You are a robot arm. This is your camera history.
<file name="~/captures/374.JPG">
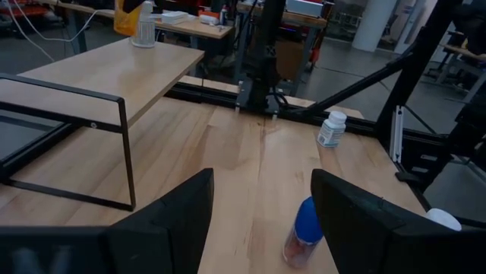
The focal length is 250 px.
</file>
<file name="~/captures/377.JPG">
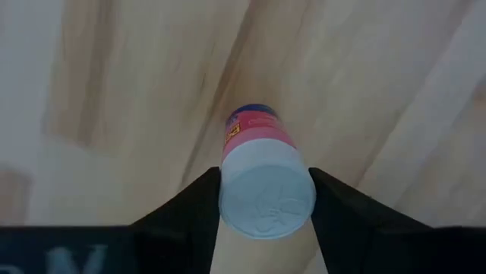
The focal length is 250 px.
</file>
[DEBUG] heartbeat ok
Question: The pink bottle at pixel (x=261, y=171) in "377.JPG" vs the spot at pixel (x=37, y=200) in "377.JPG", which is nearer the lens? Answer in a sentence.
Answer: The pink bottle at pixel (x=261, y=171) in "377.JPG" is closest.

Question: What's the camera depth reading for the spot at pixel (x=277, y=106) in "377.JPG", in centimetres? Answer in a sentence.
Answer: The depth is 17.1 centimeters.

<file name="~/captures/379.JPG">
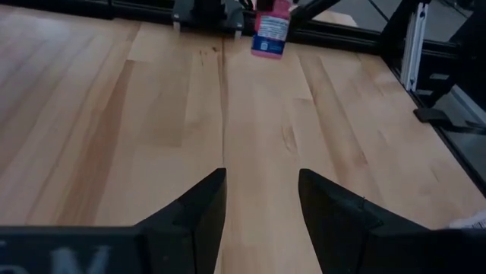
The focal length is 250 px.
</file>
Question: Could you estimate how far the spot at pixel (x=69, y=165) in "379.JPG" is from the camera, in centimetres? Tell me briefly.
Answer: About 23.6 centimeters from the camera.

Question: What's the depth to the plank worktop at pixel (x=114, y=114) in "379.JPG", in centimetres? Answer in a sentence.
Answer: It's roughly 28.6 centimeters from the lens.

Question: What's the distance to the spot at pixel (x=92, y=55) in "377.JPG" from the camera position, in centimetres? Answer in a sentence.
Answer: That's 14.1 centimeters.

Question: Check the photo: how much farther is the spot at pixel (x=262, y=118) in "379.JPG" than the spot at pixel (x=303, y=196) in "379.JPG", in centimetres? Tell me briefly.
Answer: 22.8 centimeters, approximately.

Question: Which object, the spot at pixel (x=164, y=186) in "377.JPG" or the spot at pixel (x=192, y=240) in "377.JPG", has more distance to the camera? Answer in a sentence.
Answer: My answer is the spot at pixel (x=164, y=186) in "377.JPG".

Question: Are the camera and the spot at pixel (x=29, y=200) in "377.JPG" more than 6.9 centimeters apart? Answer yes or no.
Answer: yes

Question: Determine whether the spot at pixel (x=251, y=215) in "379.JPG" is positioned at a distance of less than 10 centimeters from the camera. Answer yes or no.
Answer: no

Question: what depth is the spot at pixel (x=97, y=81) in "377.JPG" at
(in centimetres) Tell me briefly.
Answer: Depth: 14.6 centimeters.

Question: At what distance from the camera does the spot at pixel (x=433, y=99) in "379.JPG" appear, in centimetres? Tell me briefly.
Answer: Around 57.9 centimeters.

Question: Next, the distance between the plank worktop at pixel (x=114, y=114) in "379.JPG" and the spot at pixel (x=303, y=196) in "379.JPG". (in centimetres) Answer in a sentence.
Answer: They're about 26.2 centimeters apart.

